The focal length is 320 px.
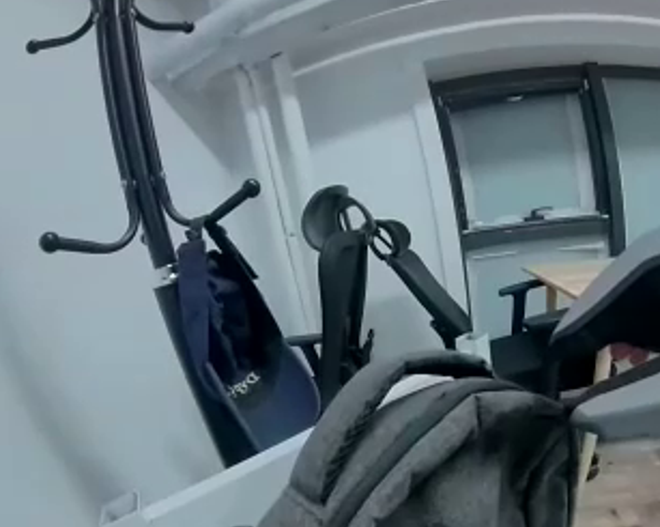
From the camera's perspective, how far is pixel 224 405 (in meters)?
0.37

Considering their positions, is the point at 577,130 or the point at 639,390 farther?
the point at 577,130

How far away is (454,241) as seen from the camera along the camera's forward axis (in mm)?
1648

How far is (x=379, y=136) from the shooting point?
1.73 m

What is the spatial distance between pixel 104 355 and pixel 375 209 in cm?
140.5

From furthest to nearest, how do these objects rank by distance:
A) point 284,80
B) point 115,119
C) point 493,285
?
point 493,285, point 284,80, point 115,119

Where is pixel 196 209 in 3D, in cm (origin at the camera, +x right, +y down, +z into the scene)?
(-65.4, -28.8, 161.5)

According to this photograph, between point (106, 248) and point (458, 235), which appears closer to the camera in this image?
point (106, 248)

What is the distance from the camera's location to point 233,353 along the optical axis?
17.18 inches

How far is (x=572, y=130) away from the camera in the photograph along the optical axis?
1706mm

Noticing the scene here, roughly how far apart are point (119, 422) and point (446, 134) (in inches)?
83.53

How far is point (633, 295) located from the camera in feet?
0.47

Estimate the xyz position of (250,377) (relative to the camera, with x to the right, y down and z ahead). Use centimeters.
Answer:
(-12.1, 16.5, 45.4)

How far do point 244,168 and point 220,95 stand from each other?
0.48 m

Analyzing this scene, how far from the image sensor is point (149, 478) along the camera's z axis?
0.92m

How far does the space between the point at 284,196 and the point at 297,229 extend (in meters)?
0.17

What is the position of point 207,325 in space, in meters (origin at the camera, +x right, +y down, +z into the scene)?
(-0.145, 0.068, 0.366)

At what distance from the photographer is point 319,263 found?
77.2 centimetres

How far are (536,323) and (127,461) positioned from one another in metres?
1.45

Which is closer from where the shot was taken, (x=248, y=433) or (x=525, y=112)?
(x=248, y=433)

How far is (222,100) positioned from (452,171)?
1.42 m

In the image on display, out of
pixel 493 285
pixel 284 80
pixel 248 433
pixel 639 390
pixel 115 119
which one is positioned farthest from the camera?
pixel 493 285

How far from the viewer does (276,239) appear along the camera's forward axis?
1704 millimetres
